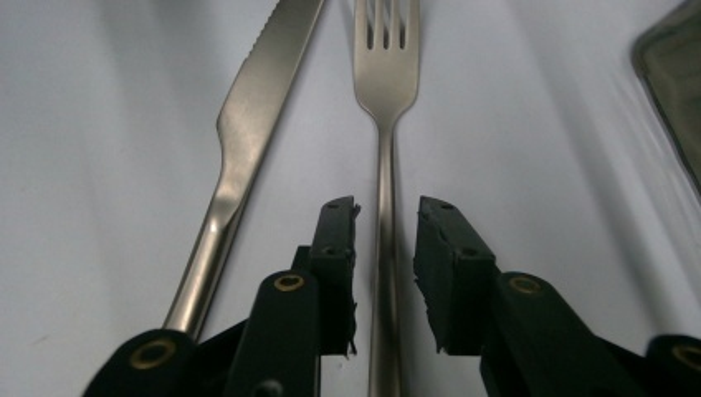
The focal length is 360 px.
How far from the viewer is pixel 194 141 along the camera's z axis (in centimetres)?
13.1

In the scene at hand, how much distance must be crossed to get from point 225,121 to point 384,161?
0.195 feet

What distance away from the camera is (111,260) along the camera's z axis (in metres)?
0.127

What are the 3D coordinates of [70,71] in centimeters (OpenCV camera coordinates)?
(-10.8, -4.9, 13.7)

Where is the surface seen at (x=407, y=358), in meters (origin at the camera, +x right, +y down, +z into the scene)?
(0.019, 0.052, 0.117)

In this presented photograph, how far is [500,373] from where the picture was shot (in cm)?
6.6

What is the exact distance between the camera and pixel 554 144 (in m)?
0.123

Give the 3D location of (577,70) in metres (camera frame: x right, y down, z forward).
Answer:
(0.081, -0.045, 0.126)

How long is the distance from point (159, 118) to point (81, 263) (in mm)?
59

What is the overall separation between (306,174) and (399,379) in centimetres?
7.5

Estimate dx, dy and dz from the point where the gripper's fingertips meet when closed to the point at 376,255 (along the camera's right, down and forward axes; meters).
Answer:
(0.000, 0.013, 0.009)

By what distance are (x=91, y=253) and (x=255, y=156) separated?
0.224 feet

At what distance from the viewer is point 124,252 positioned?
0.127 m

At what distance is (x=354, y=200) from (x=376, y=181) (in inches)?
0.40

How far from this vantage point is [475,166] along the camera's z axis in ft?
0.407

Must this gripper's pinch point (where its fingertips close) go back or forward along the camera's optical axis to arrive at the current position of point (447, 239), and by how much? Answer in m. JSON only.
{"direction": "back", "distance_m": 0.036}

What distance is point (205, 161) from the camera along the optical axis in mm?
129

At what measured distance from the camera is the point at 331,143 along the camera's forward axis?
5.02 inches

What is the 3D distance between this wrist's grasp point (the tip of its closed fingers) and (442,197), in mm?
26

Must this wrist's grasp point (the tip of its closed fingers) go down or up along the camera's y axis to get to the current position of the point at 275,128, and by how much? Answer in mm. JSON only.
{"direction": "up", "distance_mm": 32}

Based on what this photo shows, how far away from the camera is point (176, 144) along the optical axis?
5.15 inches

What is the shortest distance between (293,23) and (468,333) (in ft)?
0.393
